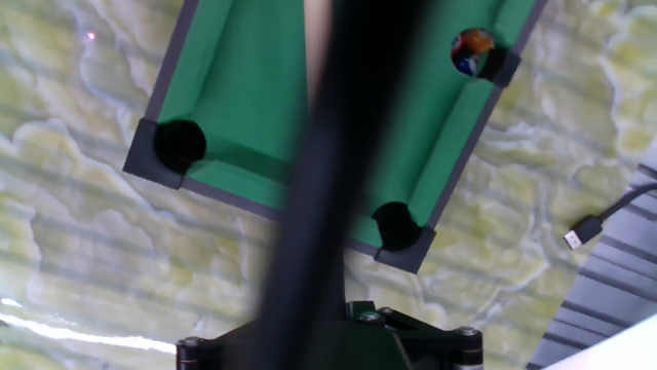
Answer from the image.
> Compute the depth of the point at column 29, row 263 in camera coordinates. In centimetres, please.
39.4 cm
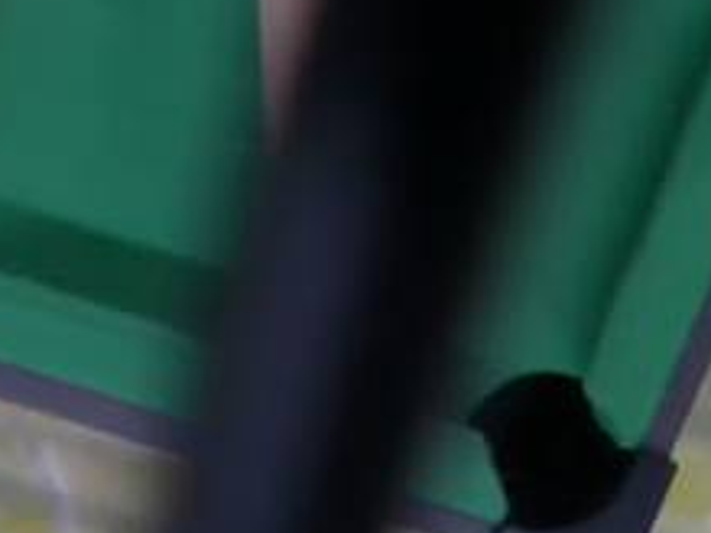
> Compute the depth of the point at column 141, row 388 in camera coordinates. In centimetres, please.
33.3 cm
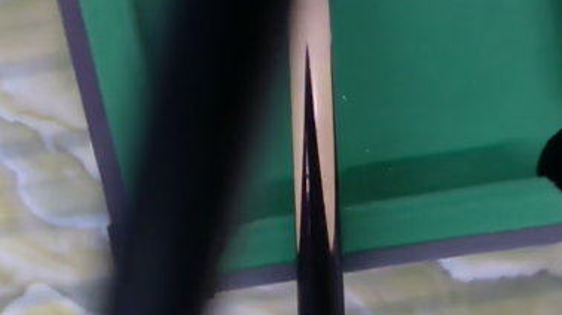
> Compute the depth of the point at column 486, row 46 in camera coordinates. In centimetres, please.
27.8 cm
